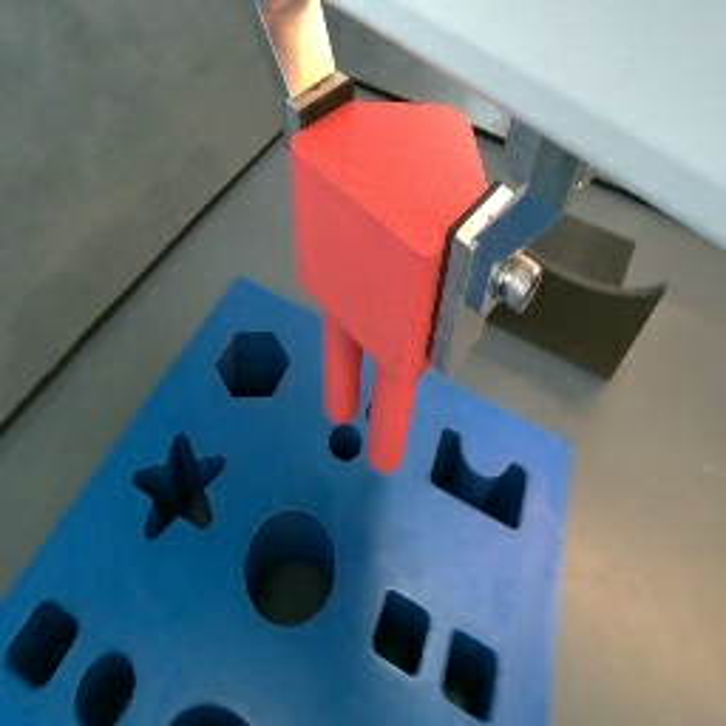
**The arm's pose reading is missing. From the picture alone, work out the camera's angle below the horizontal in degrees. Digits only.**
49

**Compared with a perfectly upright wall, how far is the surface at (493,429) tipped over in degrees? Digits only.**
89

